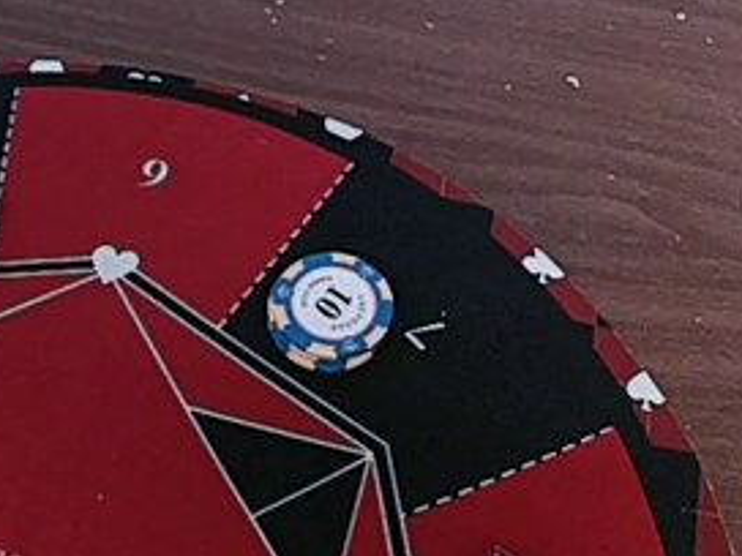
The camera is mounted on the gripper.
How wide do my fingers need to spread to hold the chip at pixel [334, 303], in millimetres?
Approx. 41 millimetres.
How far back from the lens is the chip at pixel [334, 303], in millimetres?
Approx. 300 millimetres.
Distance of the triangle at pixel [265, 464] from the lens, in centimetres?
Approx. 27 centimetres.
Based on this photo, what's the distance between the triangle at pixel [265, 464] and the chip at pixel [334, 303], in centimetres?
Approx. 6 centimetres.
